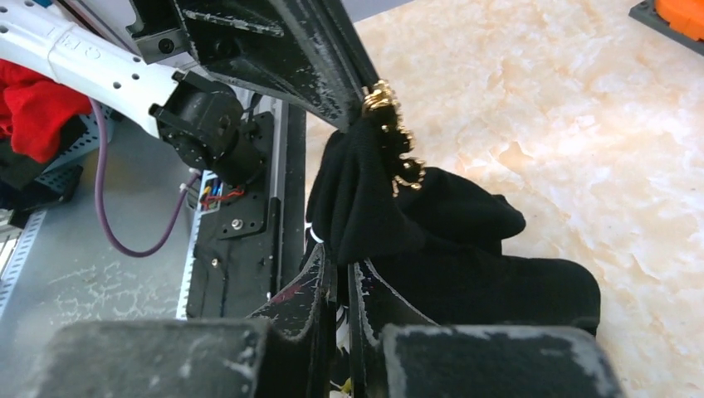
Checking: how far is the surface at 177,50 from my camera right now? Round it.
approximately 6 inches

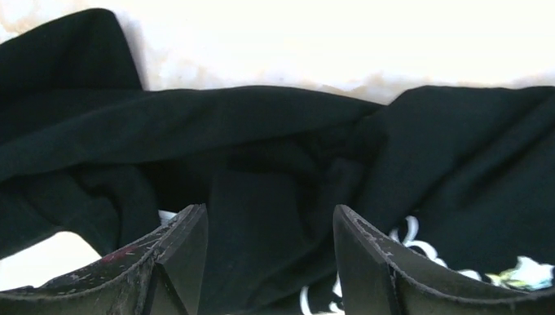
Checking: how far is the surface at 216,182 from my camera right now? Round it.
approximately 8 inches

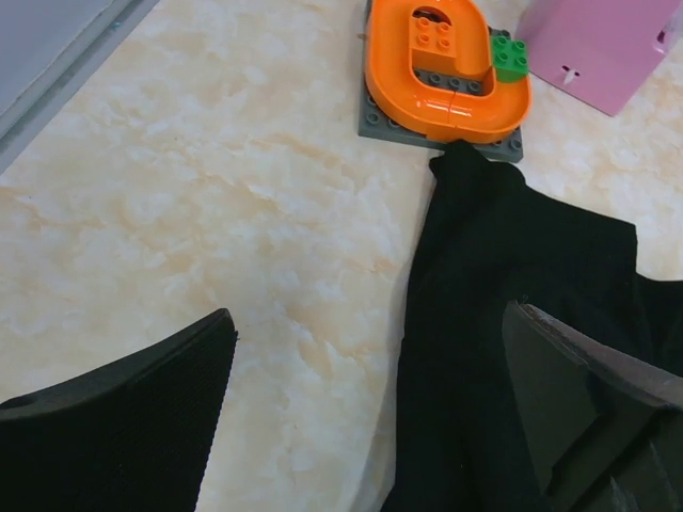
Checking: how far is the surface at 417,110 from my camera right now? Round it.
approximately 13 inches

